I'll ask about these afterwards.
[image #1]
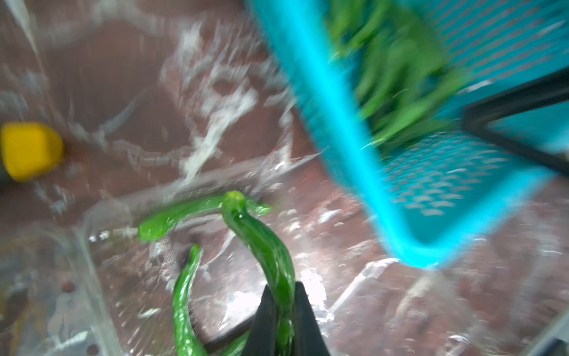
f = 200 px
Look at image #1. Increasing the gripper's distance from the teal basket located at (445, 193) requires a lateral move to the left.
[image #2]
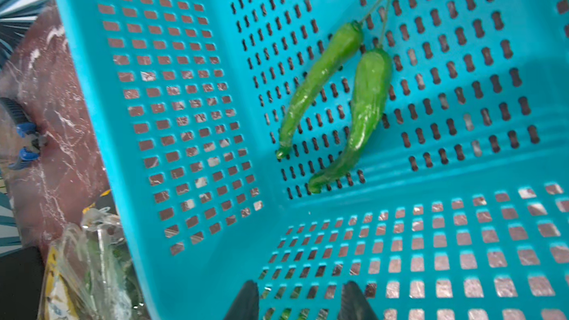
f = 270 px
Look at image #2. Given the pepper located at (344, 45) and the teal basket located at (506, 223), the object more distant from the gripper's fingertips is the pepper.
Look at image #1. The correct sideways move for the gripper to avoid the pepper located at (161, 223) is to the right.
